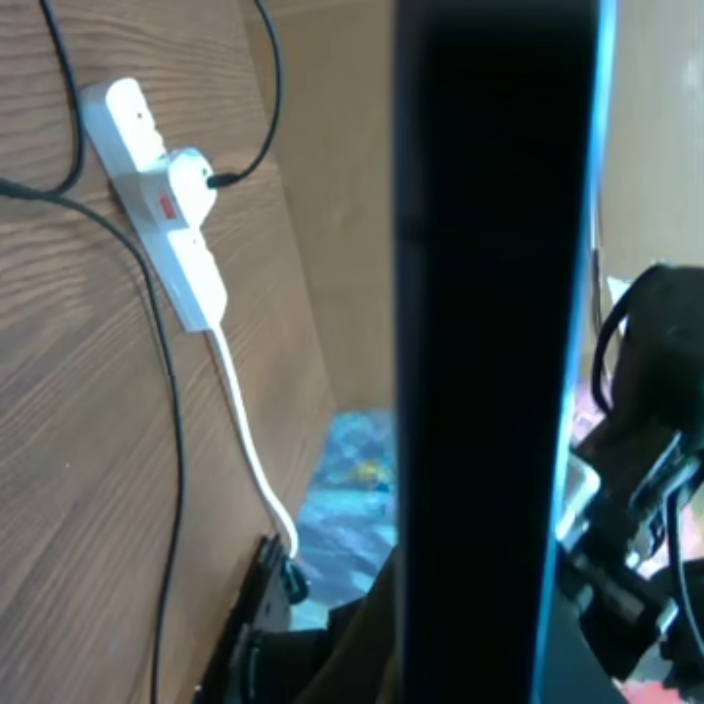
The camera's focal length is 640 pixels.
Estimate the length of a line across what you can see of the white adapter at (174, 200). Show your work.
Actual span ≈ 20.3 cm
Edge pixels: (114, 80), (226, 304)
Span in the image = √((226 − 114)² + (304 − 80)²) = 250 px
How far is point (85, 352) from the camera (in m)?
0.409
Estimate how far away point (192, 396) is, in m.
0.549
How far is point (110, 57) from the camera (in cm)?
48.9
